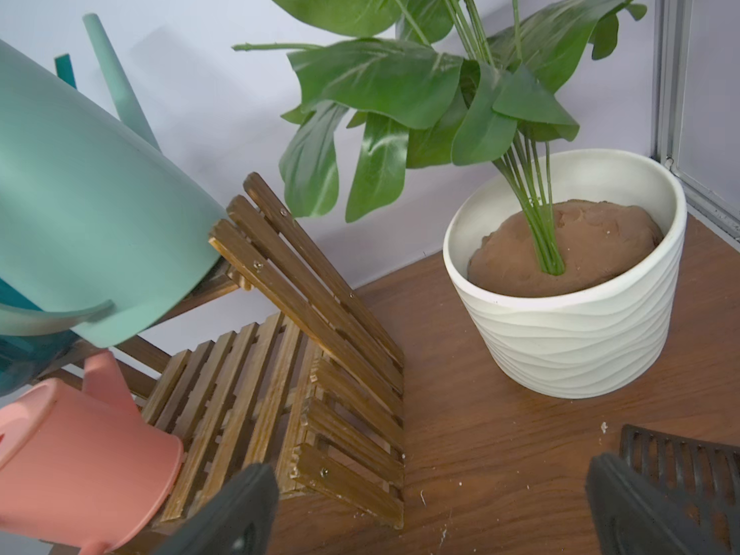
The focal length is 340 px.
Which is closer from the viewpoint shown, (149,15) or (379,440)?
(379,440)

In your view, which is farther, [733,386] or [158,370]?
[158,370]

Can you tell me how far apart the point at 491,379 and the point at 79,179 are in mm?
406

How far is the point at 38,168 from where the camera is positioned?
230 mm

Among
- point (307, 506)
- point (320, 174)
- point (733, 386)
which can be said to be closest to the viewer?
point (320, 174)

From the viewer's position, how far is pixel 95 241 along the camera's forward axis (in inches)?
9.56

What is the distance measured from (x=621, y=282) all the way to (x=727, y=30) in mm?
386

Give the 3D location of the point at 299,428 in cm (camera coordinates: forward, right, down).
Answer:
(29.8, -5.8, 12.1)

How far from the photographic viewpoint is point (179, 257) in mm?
268

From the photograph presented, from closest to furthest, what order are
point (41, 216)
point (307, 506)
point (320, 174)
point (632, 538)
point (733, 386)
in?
point (632, 538) < point (320, 174) < point (41, 216) < point (733, 386) < point (307, 506)

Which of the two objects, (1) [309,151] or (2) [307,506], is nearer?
(1) [309,151]

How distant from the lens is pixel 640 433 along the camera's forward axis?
10.65 inches

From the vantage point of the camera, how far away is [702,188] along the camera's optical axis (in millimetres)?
430

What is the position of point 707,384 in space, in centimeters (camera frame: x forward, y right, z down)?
(27.1, 31.6, 9.3)

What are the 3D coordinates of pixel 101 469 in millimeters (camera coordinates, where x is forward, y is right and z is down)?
(302, -214, 146)

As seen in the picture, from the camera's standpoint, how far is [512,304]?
0.801 feet

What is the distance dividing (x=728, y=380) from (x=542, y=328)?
0.663ft

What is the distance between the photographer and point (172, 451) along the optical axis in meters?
0.347

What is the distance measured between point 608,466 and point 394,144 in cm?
16.3

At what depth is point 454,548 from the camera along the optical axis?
31.1 centimetres

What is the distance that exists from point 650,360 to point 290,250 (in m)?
0.360

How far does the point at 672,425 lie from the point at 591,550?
5.02 inches

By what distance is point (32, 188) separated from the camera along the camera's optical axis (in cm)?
22.9
